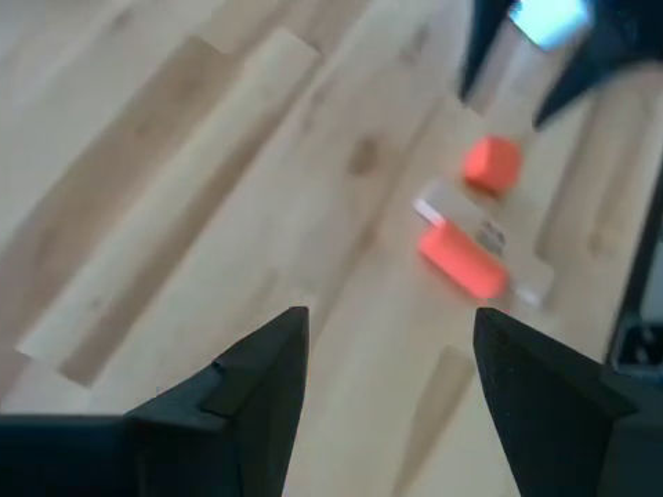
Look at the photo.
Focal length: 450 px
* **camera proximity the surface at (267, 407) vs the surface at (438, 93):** The surface at (267, 407)
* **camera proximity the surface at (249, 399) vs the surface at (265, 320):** The surface at (249, 399)
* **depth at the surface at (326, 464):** 0.276m
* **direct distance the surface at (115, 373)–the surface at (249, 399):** 0.231m
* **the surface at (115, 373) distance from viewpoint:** 0.260m
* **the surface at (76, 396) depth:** 0.253m
